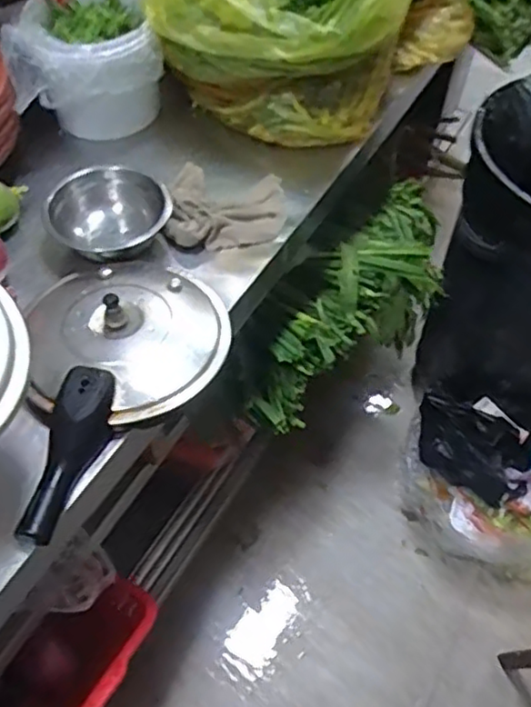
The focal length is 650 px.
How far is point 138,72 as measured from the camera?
1.031 metres

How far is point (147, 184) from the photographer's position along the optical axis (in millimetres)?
929

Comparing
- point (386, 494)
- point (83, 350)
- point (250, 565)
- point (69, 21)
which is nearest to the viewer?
point (83, 350)

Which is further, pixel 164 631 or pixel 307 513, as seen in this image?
pixel 307 513

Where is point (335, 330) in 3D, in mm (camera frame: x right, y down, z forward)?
(119, -38, 1128)

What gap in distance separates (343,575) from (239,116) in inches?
39.72

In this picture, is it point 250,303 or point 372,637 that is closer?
point 250,303

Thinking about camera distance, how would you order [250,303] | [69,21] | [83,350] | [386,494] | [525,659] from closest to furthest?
[83,350] < [250,303] < [69,21] < [525,659] < [386,494]

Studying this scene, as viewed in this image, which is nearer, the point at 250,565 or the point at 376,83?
the point at 376,83

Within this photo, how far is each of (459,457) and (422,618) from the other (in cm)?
36.7

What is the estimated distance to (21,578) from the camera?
2.088ft

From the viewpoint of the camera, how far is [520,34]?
129.4 centimetres

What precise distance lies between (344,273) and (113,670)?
74.7 cm

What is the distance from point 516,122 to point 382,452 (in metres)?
0.867

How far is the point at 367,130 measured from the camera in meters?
1.112

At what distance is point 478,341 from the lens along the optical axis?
1.397 m

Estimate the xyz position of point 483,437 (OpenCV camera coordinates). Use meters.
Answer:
(0.481, 0.187, 1.449)

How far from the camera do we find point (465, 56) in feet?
7.336

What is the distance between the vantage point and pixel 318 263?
1.215 meters

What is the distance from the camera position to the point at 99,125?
106.8cm

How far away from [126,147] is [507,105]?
769 millimetres

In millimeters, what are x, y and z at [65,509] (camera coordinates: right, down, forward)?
(-212, 165, 676)

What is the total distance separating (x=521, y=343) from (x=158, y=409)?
0.923 m
